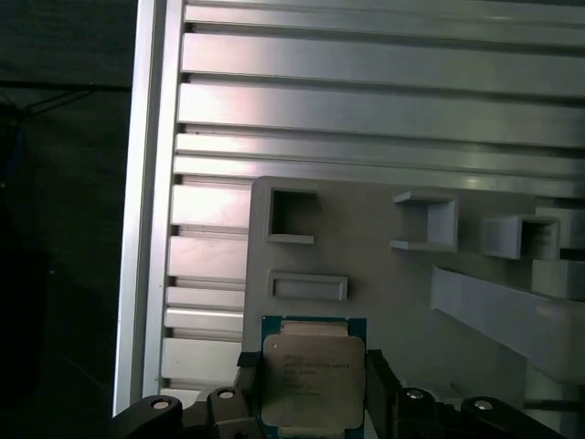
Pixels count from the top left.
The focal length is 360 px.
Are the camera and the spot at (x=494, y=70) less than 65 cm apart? Yes
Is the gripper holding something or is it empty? The gripper is holding something between its fingers.
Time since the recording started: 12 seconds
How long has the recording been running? 12 seconds
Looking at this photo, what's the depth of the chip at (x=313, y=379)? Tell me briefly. Around 15.0 cm.
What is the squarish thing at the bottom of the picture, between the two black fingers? a computer processor chip
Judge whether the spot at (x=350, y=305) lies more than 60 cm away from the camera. No
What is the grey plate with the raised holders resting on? It is resting on a ridged, silver metal surface.
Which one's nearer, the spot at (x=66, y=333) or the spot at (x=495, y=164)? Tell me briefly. Looks like the spot at (x=495, y=164).
